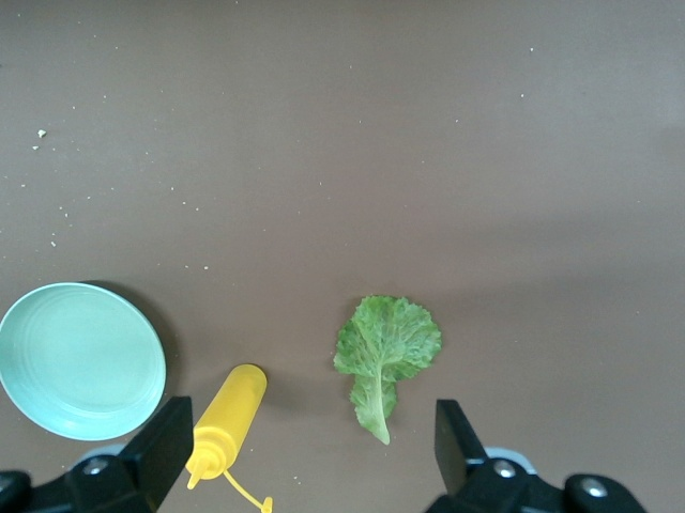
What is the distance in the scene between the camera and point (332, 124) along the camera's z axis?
17.36 inches

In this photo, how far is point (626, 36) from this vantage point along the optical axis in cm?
41.8

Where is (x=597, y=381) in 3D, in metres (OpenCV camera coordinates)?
(0.301, 0.147, 0.490)

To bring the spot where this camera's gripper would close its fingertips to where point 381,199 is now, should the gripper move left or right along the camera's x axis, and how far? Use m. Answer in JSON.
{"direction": "right", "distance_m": 0.050}

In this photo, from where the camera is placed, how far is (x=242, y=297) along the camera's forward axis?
0.481 meters

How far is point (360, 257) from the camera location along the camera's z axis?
46.9cm

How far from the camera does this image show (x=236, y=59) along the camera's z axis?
0.430 m

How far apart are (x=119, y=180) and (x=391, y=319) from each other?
1.119 ft

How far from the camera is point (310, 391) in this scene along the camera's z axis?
1.654 ft

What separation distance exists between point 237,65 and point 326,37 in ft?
0.322

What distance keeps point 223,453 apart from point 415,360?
22.9 centimetres

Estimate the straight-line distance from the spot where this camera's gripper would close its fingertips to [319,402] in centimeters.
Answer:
36.3

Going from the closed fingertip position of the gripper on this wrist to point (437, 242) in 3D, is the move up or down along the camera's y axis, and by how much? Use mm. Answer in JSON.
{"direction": "up", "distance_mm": 78}

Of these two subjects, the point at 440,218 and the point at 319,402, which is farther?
the point at 319,402

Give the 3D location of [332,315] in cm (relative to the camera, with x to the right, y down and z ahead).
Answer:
(-1.5, 6.7, 48.4)

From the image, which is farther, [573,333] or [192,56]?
[573,333]

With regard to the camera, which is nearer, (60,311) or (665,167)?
(665,167)

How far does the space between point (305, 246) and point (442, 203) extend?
0.521ft

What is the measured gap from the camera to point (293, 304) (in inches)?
18.96

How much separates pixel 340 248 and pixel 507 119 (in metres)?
0.226

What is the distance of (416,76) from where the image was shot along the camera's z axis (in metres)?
0.429

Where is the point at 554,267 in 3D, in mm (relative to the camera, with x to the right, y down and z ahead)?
(236, 11, 465)

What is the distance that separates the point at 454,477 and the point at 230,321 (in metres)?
0.403

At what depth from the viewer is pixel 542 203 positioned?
1.482 ft

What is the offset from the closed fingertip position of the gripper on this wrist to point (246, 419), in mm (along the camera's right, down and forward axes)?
(-87, 100, 245)
